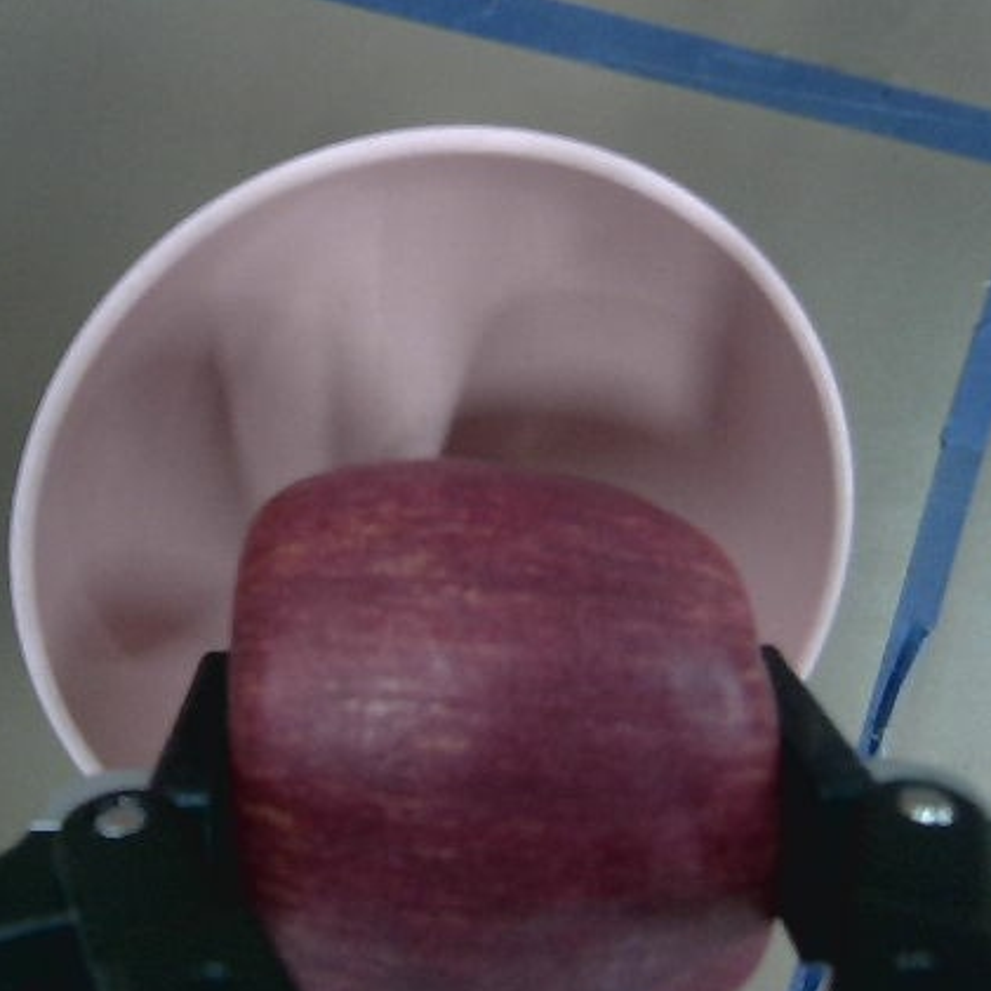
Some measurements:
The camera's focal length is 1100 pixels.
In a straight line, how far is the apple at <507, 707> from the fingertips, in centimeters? approximately 3.5 cm
